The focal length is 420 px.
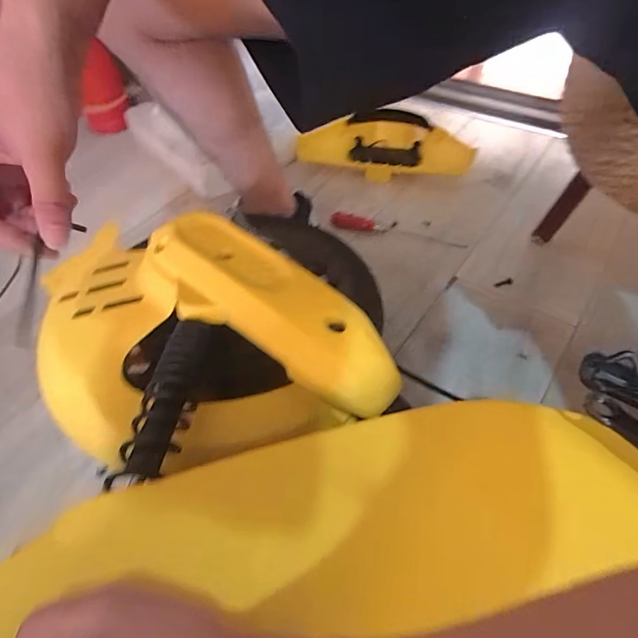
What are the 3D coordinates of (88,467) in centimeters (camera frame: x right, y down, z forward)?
(-30.2, 19.5, 54.6)

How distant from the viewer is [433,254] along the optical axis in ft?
2.46

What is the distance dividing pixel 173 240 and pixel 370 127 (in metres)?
0.66

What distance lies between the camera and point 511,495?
251mm

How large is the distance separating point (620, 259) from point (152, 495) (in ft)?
2.59

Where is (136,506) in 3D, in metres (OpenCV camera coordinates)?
(-0.115, 0.118, 0.264)

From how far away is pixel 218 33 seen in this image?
0.41m

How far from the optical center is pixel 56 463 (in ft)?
1.80

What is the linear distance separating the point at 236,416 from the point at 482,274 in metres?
0.52

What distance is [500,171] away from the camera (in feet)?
2.90

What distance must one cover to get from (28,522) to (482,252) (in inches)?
30.64

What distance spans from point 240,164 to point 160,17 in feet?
0.66

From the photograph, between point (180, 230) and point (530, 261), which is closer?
point (180, 230)

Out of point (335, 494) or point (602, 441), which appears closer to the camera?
point (335, 494)

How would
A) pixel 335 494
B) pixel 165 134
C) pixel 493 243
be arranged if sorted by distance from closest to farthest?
1. pixel 335 494
2. pixel 493 243
3. pixel 165 134

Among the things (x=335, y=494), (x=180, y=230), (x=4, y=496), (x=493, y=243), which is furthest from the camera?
(x=493, y=243)

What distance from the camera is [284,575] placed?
21.7 centimetres

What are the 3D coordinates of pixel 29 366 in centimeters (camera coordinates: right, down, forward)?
(-45.0, 7.4, 64.7)

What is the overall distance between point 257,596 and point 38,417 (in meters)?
0.53

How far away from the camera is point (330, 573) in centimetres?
21.8

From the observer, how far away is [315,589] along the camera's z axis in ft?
0.70

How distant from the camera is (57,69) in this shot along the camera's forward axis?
0.856 ft
